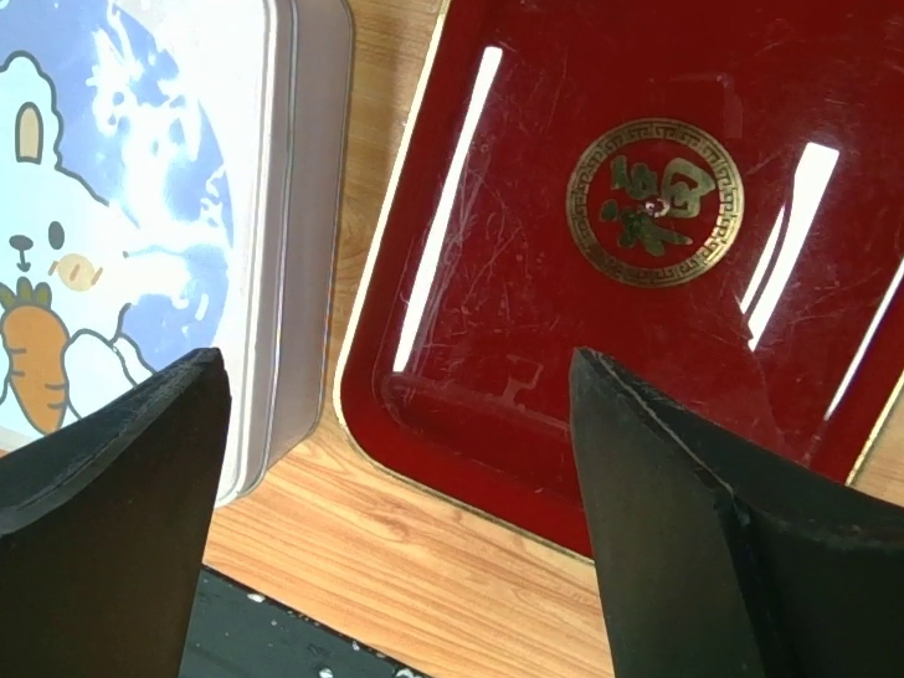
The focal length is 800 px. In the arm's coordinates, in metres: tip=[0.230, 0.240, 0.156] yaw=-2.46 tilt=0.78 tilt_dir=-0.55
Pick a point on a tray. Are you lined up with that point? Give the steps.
Tray: at (806, 57)
Going straight down, the gripper lands at: (525, 267)
Gap right in the image ≈ 0.084 m
Gap up in the image ≈ 0.067 m
Image right, in the arm's axes = (cos(yaw), sin(yaw)) = (cos(-2.46), sin(-2.46)) = (-0.777, -0.630)
Image up, in the arm's axes = (-sin(yaw), cos(yaw)) = (0.630, -0.777)
Move = gap right × image right + gap up × image up = 0.084 × (-0.777, -0.630) + 0.067 × (0.630, -0.777) = (-0.023, -0.105) m
Target = tip + move = (0.230, 0.240) + (-0.023, -0.105) = (0.207, 0.135) m
Length of the move = √((-0.023)² + (-0.105)²) = 0.107 m
Lined up (within 0.02 m)? 0.107 ≥ 0.02, so no
